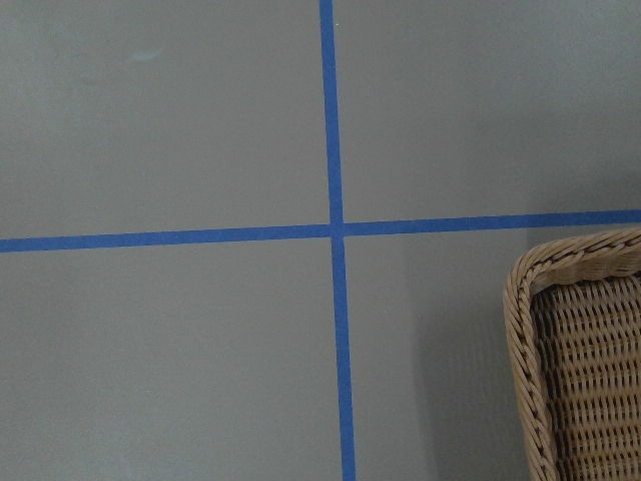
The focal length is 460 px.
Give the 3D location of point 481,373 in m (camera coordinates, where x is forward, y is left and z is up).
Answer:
(0.353, -0.122, -0.099)

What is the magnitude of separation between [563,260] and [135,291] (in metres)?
0.308

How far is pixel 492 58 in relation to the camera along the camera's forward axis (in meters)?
0.362

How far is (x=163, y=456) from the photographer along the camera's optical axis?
14.22 inches

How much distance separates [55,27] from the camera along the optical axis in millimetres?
369

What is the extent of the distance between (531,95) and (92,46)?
348mm

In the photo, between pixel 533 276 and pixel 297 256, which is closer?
pixel 533 276

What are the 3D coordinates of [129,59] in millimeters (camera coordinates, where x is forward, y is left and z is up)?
(368, 151, 145)

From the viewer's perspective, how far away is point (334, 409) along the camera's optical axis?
1.170ft

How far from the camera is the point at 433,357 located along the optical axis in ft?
1.161

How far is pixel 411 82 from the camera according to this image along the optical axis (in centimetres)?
36.3

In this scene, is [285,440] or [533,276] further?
[285,440]

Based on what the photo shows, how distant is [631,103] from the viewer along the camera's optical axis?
360 mm

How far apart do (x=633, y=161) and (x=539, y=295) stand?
0.130 meters

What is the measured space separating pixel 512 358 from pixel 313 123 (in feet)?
0.722

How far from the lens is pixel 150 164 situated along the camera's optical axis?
14.40 inches

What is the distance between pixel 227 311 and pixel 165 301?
0.050 meters

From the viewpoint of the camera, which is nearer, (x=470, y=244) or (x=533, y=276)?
(x=533, y=276)

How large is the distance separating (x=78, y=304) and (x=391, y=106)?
0.290 meters

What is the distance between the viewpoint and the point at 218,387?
1.184 ft

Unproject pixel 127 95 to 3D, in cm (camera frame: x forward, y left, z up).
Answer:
(36.7, 15.2, 11.6)
